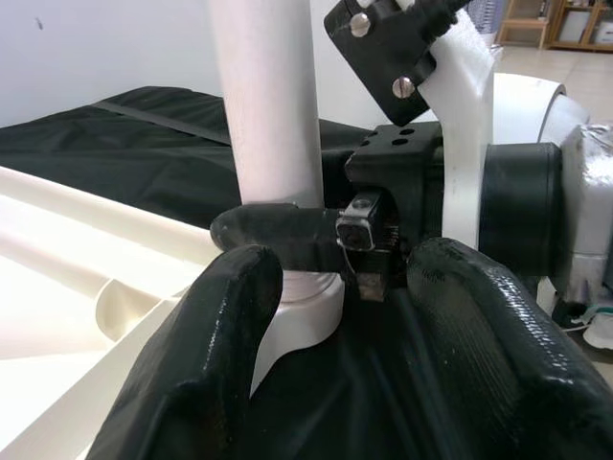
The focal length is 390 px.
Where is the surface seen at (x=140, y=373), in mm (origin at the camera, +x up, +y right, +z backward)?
(-23, -27, -61)

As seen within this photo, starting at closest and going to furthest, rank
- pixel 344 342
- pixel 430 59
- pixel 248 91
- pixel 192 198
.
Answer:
pixel 430 59
pixel 248 91
pixel 344 342
pixel 192 198

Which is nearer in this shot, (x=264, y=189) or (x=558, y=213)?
(x=558, y=213)

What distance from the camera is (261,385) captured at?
183mm

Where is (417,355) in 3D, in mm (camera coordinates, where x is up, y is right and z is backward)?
(-61, 49, -190)

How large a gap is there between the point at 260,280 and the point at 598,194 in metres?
0.087

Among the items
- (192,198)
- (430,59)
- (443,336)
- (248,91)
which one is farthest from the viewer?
(192,198)

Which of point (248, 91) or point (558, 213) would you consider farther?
point (248, 91)

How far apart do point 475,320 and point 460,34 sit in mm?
80

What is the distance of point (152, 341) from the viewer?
6.7 centimetres

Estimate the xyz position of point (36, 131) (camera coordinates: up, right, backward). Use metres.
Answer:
(0.113, -0.331, -0.468)

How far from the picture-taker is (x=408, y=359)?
188 millimetres

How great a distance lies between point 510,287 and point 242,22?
122mm

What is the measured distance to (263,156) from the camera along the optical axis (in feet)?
0.520

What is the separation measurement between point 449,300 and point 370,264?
5.9cm

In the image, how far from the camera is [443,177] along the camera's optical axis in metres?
0.122

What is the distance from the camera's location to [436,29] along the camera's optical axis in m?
0.096

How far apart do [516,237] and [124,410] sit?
11.3 cm

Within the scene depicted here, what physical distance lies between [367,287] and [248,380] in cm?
7.5

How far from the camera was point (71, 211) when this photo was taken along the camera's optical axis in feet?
0.928

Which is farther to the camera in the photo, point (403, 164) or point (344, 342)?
point (344, 342)

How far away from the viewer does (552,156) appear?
119 millimetres

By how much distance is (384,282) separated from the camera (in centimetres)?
13.6
